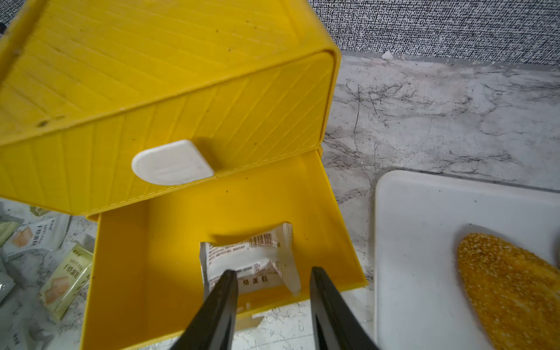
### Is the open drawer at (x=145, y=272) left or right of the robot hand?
Left

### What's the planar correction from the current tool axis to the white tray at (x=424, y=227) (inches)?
7.7 in right, then 3.5 in down

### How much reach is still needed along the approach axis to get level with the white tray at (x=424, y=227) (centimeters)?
13.4 cm

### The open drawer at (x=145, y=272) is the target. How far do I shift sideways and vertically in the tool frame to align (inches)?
4.8 in left, then 3.0 in down

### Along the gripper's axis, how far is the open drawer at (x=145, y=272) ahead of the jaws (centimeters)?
6.2 cm

